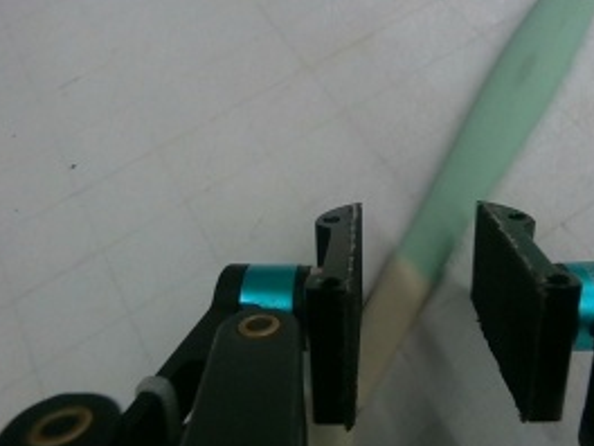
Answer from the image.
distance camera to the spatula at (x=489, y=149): 11.8 cm
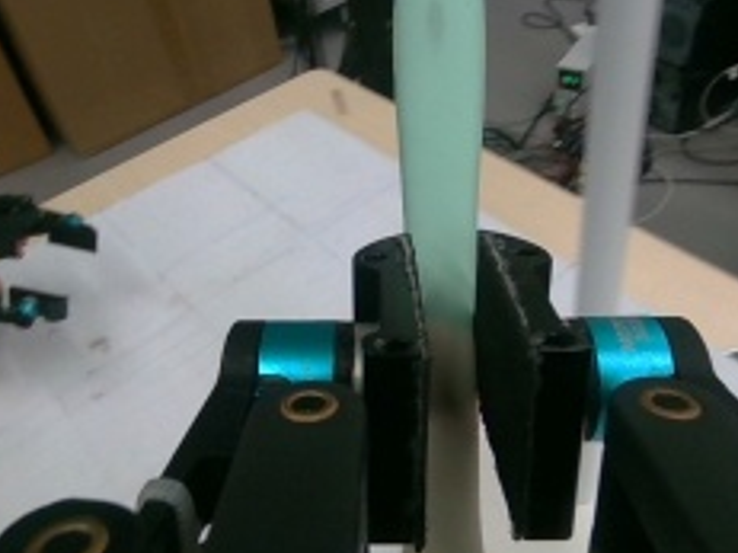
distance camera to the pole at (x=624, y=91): 18.4 cm
